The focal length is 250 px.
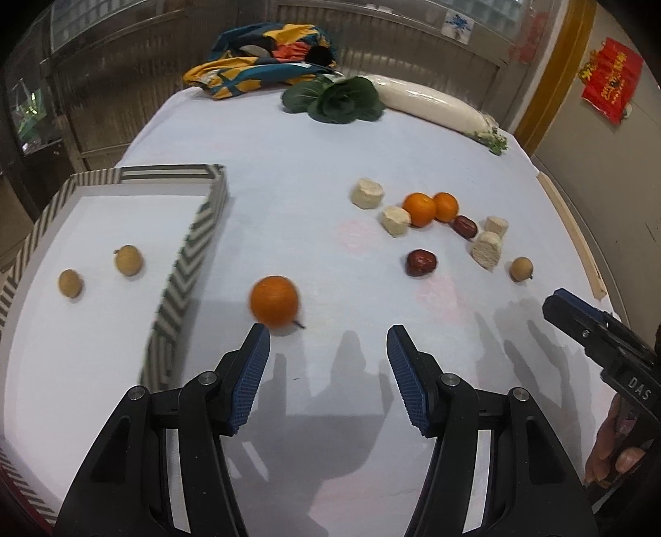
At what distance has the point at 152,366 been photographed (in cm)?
10.6

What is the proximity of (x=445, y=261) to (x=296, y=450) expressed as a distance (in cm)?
19.7

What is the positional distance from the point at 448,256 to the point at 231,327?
19.5 centimetres

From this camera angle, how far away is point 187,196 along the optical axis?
21.1 cm

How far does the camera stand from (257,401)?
0.134 metres

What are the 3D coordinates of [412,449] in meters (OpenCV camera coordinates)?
(0.055, 0.116, 0.127)

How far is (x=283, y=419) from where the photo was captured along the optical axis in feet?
0.429

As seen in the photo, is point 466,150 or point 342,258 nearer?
point 342,258

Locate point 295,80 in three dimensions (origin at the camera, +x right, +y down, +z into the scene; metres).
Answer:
(-0.064, -0.375, 0.401)

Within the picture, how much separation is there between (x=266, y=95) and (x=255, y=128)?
0.150 metres

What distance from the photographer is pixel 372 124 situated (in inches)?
13.85

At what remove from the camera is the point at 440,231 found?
9.39 inches

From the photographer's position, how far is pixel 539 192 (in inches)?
14.47

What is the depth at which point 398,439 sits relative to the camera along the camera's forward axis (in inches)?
5.17

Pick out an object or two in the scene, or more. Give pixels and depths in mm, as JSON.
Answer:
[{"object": "striped tray", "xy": [194, 248], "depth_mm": 160}, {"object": "orange", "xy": [274, 300], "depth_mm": 143}, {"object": "white table", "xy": [289, 165], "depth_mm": 259}, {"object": "greens", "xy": [335, 99], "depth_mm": 333}]

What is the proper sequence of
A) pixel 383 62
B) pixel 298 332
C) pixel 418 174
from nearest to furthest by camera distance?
1. pixel 298 332
2. pixel 418 174
3. pixel 383 62

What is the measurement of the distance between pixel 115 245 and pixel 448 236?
0.323 meters

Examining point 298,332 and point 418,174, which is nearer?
point 298,332
